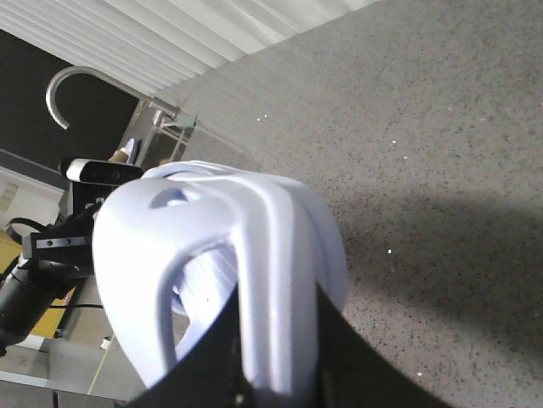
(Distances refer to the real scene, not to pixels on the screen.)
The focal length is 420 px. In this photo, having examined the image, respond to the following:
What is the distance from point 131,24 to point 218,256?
123.5 cm

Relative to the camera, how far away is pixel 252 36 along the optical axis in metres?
0.949

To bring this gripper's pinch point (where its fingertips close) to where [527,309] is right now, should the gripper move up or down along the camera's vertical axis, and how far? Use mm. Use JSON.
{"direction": "down", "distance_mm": 52}

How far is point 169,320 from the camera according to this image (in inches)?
5.17

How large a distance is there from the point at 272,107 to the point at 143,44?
2.381 ft

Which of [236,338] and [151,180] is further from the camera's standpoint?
[151,180]

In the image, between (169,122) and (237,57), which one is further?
(169,122)

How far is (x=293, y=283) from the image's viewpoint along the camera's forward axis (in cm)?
9.3

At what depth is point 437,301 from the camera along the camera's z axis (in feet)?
1.208

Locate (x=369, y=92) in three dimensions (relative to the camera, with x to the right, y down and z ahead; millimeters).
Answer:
(139, -141, 580)

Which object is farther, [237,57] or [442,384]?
[237,57]

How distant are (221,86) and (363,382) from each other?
114.6 cm

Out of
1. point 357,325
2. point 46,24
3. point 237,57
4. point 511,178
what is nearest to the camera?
point 511,178

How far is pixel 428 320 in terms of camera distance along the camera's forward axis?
368 millimetres

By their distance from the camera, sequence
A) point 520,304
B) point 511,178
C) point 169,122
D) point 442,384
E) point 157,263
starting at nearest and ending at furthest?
point 157,263, point 520,304, point 442,384, point 511,178, point 169,122

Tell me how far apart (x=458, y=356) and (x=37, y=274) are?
41.5 cm

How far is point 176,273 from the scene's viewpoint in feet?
0.414

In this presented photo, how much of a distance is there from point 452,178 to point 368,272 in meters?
0.127

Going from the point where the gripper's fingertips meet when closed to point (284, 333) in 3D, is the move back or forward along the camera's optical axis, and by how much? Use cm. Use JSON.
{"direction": "back", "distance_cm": 3.2}

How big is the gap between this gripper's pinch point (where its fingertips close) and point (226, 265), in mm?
57

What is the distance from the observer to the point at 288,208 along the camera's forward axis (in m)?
0.111

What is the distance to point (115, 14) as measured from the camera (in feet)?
3.953

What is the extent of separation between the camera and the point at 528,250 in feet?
1.060

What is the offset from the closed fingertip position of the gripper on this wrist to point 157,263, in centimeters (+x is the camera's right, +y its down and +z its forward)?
(-3.7, -1.1, 1.1)

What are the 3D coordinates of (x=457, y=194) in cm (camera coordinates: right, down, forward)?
(17.8, 0.0, 39.6)

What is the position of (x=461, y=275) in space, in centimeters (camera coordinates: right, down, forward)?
(16.4, 7.0, 36.0)

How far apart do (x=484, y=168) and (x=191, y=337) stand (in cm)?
31.7
